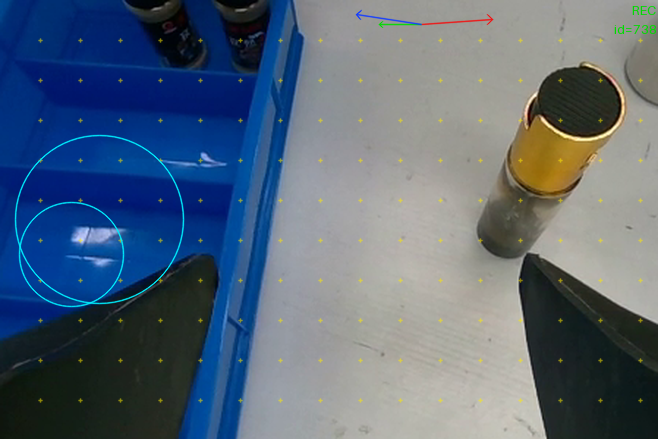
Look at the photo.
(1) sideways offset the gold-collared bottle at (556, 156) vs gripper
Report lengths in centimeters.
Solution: Looks like 8.4cm to the right.
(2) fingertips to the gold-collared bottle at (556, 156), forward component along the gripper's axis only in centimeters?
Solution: 10.9cm in the pointing direction.
